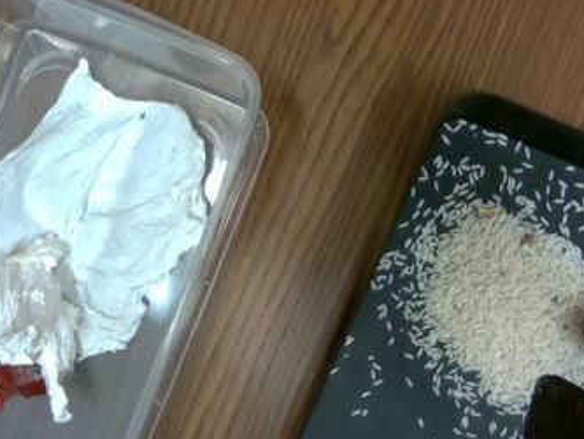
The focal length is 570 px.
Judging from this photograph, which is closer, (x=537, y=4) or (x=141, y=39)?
(x=141, y=39)

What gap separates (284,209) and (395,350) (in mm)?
113

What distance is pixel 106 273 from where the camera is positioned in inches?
14.04

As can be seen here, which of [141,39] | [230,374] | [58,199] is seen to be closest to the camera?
[141,39]

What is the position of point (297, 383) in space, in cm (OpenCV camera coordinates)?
(0.3, 10.6, 37.5)

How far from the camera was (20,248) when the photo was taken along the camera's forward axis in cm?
34.2

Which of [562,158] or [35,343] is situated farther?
[562,158]

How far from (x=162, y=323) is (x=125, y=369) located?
0.132ft

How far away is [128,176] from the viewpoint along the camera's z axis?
356mm

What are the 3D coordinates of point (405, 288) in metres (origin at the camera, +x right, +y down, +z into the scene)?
(0.071, 0.043, 0.366)

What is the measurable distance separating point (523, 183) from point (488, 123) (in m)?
0.043

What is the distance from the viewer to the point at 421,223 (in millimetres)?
363

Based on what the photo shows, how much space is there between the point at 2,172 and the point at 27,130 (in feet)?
0.130

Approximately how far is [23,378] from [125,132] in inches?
6.30

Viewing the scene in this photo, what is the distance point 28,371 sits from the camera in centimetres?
33.1

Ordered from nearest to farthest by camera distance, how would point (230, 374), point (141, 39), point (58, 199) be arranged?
point (141, 39) → point (58, 199) → point (230, 374)

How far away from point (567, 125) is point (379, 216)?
0.388 feet

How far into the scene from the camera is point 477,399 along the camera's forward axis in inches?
14.49

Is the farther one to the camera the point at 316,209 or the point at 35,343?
the point at 316,209

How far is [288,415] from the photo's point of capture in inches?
14.82

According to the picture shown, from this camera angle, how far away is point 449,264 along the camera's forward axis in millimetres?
364

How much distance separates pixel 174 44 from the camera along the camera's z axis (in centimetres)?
26.2

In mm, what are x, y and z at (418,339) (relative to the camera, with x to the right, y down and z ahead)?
(78, 75, 367)
